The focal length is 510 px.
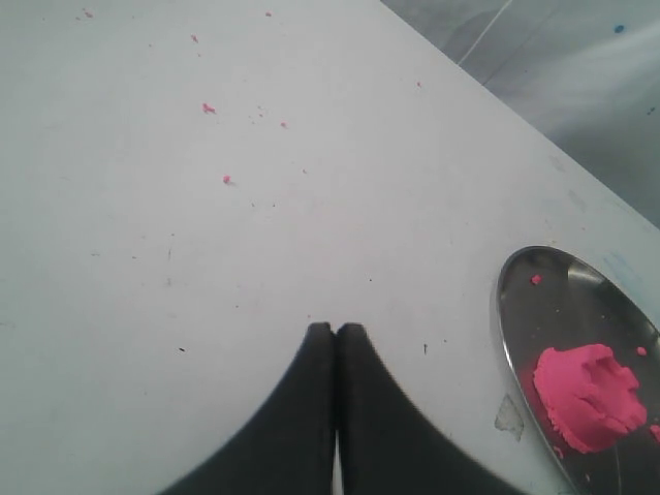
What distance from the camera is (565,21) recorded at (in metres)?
0.697

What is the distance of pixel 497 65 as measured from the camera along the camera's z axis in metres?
0.760

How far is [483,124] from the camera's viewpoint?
62.2cm

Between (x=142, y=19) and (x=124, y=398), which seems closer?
(x=124, y=398)

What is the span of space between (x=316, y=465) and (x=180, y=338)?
0.612ft

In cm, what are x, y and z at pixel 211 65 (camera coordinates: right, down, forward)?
(-8.9, -13.6, 37.5)

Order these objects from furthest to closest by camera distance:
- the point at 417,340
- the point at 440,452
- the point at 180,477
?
the point at 417,340 → the point at 180,477 → the point at 440,452

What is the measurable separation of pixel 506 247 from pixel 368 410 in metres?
0.420

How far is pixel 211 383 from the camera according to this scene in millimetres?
235

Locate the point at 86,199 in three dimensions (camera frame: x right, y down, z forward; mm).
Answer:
(-121, -24, 253)

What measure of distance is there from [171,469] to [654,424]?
0.388 metres

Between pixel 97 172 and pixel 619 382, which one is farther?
pixel 619 382

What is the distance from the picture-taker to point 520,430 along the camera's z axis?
0.336 metres

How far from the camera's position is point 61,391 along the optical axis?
0.657ft

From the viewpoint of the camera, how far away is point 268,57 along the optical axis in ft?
1.404

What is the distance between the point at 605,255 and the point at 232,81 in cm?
46.3

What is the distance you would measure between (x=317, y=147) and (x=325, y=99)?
7.2cm

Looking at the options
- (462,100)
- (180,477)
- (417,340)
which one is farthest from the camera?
(462,100)

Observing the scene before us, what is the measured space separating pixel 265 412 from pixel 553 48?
782 millimetres

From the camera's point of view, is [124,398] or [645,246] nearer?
[124,398]

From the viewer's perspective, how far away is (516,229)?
0.503 m

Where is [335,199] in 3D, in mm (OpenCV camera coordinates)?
(4, -35, 367)

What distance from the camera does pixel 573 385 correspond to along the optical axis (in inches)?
13.89
